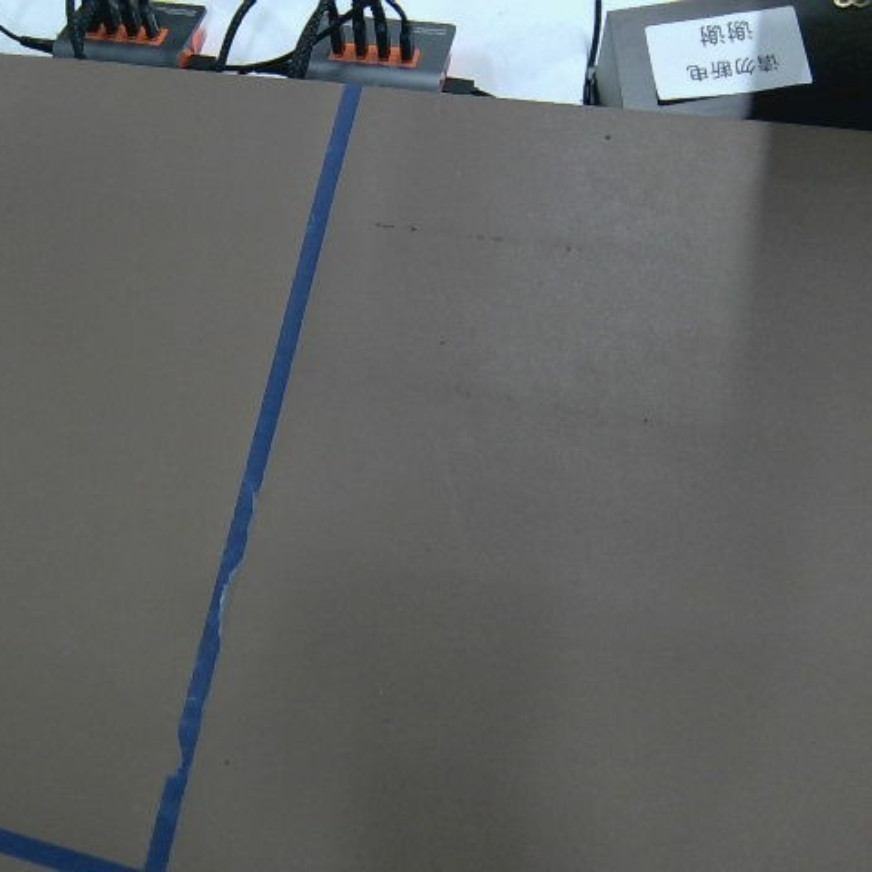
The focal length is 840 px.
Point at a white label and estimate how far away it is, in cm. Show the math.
Position in the image: (716, 51)
Edge pixels: (649, 66), (803, 44)
Span in pixels = sqrt((803 - 649)^2 + (66 - 44)^2) = 156 px
Physical span: about 7.9 cm
Distance from the camera = focal length * physical span / span in pixels = 840 * 7.9 / 156 = 42.5 cm
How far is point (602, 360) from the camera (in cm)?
39.4
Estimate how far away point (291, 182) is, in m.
0.441
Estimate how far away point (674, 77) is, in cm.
45.4
